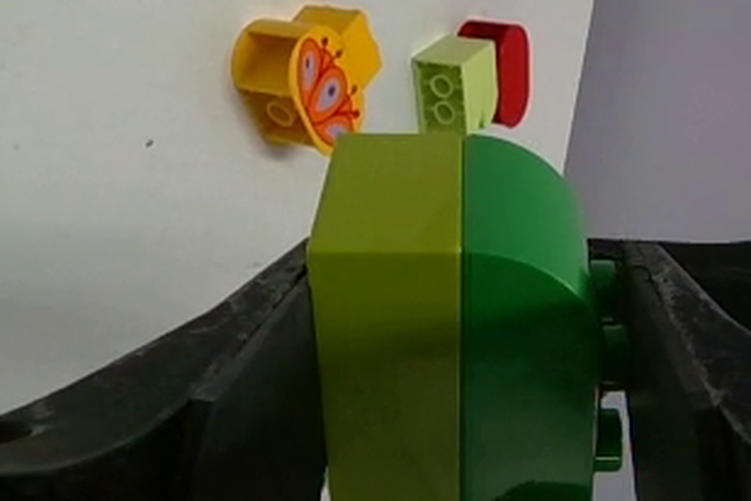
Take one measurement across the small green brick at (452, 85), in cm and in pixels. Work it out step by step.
Actual size: about 4.6 cm
Edges: (416, 85), (497, 85)
Size in pixels = 497 - 416 = 81 px
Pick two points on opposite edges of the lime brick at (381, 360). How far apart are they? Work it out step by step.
Actual size: about 1.8 cm
Edges: (321, 365), (457, 356)
Size in pixels = sqrt((457 - 321)^2 + (365 - 356)^2) = 136 px
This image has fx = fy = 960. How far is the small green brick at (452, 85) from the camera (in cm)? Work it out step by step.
Depth = focal length * actual size / size in pixels = 960 * 4.6 / 81 = 54.5 cm
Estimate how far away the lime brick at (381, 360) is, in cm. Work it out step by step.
Depth = focal length * actual size / size in pixels = 960 * 1.8 / 136 = 12.7 cm
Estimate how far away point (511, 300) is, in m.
0.123
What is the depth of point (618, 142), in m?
0.800
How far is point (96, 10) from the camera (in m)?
0.336
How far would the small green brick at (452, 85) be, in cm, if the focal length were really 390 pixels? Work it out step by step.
Depth = focal length * actual size / size in pixels = 390 * 4.6 / 81 = 22.1 cm
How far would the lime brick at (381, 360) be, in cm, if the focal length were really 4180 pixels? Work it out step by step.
Depth = focal length * actual size / size in pixels = 4180 * 1.8 / 136 = 55.3 cm
